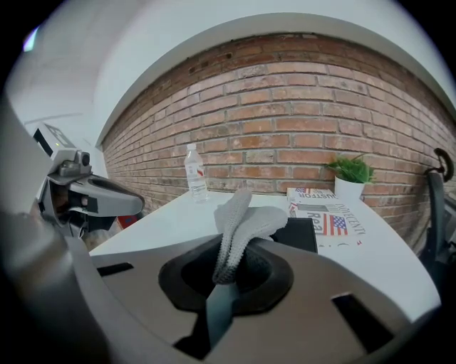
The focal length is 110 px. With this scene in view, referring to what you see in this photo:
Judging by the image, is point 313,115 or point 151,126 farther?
point 151,126

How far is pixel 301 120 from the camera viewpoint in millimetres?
310

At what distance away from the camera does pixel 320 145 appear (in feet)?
1.012

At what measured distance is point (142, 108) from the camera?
1.846 ft

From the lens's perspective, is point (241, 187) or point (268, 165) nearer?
point (268, 165)

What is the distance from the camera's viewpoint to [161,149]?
1.912ft

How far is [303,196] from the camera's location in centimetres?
31.9

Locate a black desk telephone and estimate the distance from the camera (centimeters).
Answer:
[299, 235], 10.9 centimeters

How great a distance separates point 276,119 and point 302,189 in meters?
0.278

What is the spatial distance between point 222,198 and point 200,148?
25.1 centimetres

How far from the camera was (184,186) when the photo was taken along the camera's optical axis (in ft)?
1.948

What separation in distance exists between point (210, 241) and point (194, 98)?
1.892 feet

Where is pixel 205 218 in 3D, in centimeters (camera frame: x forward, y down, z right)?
(31.9, 11.4, -7.4)

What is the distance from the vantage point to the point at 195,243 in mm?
74

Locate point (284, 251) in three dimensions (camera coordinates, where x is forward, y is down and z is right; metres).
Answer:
(0.062, 0.049, 0.038)

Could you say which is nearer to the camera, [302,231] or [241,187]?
[302,231]

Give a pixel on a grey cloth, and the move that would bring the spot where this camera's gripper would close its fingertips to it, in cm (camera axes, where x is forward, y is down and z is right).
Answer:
(242, 221), offset (-0.8, -1.5, 1.9)

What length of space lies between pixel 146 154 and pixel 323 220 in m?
0.978

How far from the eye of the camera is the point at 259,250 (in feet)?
0.219
